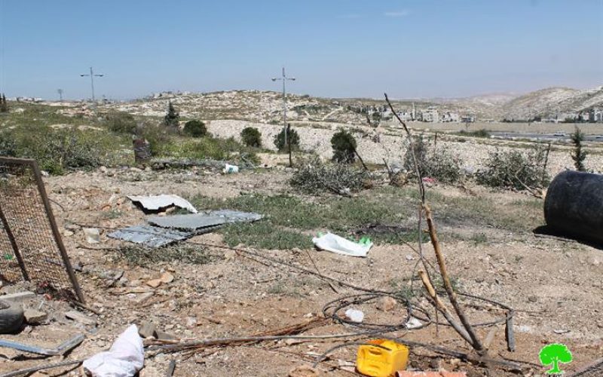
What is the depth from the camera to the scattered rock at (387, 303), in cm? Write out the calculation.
Edge pixels: (376, 303), (396, 303)
Physical span across the line of sight ≈ 18.4 cm
Span in pixels = 396 − 376 = 20 px
Focal length ≈ 520 px
Depth = focal length × physical span ÷ span in pixels = 520 × 18.4 ÷ 20 = 478.4 cm
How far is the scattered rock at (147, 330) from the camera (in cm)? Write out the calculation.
Edge pixels: (138, 329), (156, 329)
Physical span across the line of sight ≈ 13.3 cm
Span in pixels = 156 − 138 = 18 px
Depth = focal length × physical span ÷ span in pixels = 520 × 13.3 ÷ 18 = 384.2 cm
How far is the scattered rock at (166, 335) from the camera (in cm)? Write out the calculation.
Edge pixels: (153, 334), (175, 337)
Physical span across the line of sight ≈ 16.9 cm
Span in pixels = √((175 − 153)² + (337 − 334)²) = 22 px
Depth = focal length × physical span ÷ span in pixels = 520 × 16.9 ÷ 22 = 399.5 cm
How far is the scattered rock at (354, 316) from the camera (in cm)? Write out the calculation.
Edge pixels: (344, 313), (364, 317)
Physical span across the line of sight ≈ 17.9 cm
Span in pixels = √((364 − 344)² + (317 − 313)²) = 20 px
Depth = focal length × physical span ÷ span in pixels = 520 × 17.9 ÷ 20 = 465.4 cm
